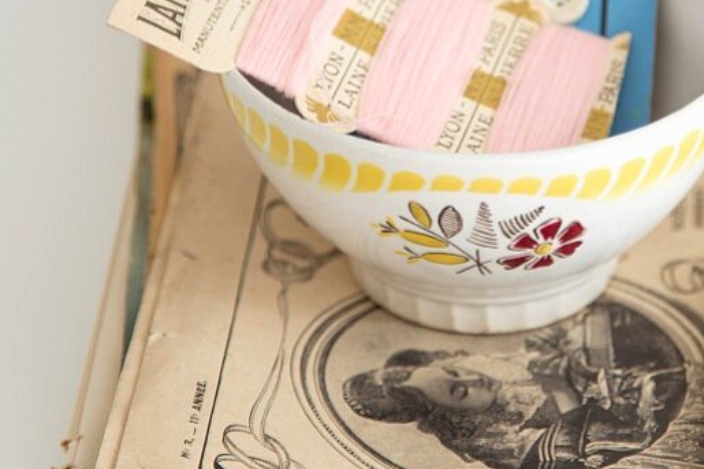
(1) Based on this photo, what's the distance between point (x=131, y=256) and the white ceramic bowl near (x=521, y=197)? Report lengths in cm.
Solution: about 13.2 centimetres
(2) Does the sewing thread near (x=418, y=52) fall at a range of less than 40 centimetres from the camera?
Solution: nope
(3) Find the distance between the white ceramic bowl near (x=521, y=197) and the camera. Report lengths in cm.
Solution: about 53.6 centimetres
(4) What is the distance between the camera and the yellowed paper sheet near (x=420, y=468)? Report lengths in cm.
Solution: about 54.7 centimetres
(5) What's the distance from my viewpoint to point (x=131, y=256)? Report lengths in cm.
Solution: about 62.1 centimetres
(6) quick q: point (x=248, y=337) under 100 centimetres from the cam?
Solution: yep
